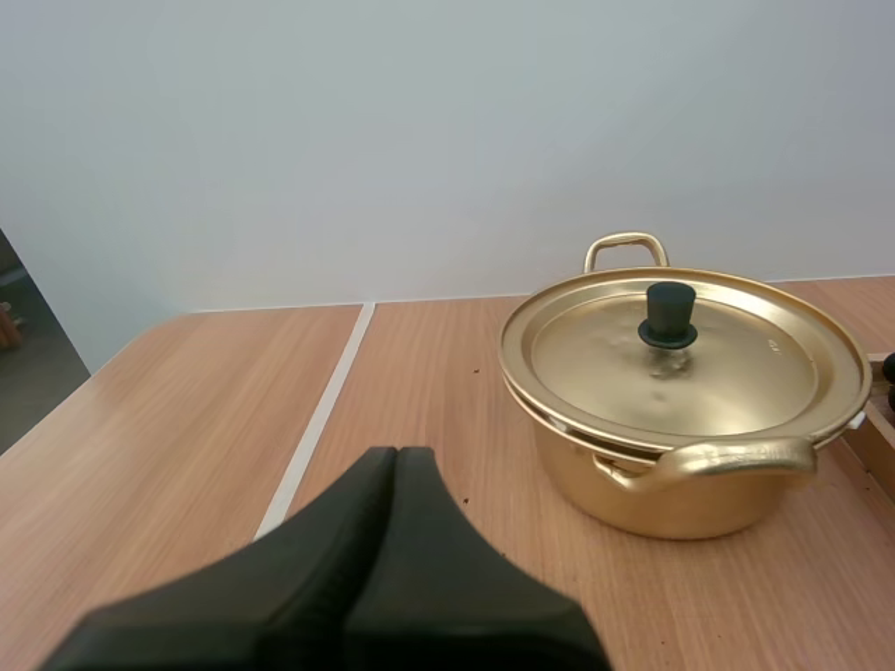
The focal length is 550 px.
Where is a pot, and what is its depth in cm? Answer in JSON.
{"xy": [685, 392], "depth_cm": 23.7}
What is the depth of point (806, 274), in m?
0.460
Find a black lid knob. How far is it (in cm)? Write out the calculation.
Pixel: (666, 329)
Endpoints: (668, 281), (668, 348)
Span in the image = 348 - 281 = 67 px
Real span ~ 3.3 cm
Depth = focal length * real span / span in the image = 550 * 3.3 / 67 = 27.1 cm
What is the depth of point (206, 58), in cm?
40.8
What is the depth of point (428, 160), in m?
0.438
